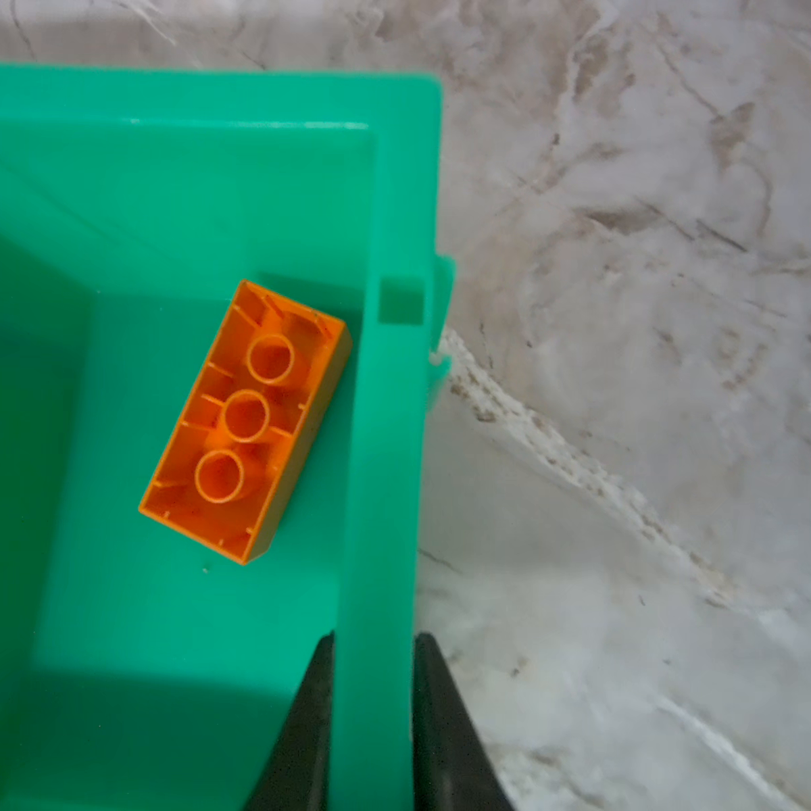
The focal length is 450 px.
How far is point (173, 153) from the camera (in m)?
0.084
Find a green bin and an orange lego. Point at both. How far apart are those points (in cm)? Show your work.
Green bin: pixel (6, 232), depth ≈ 11.2 cm
Orange lego: pixel (236, 451), depth ≈ 11.8 cm
Gap in the image plane ≈ 7.5 cm
Depth gap = 11.8 - 11.2 = 0.6 cm
Total distance = √(gap in the image plane² + depth gap²) = √(7.5² + 0.6²) = 7.5 cm
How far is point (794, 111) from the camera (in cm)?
14.3
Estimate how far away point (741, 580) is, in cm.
13.0
